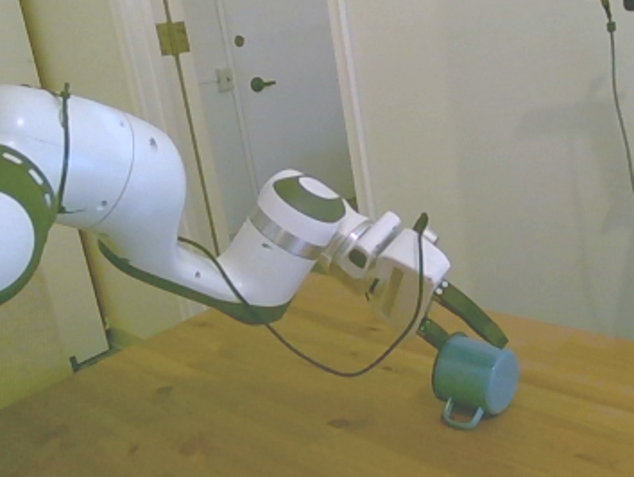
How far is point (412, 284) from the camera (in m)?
0.817
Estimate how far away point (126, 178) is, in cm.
58.8
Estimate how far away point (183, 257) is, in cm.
72.8
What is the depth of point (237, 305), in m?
0.784
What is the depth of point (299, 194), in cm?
78.1
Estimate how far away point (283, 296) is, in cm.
80.4
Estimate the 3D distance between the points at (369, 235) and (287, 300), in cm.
12.1
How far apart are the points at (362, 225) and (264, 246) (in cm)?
13.6
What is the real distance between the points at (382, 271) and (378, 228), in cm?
5.5
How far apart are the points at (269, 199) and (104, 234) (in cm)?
20.2
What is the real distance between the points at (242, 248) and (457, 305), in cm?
25.2
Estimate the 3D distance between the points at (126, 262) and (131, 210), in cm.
8.2
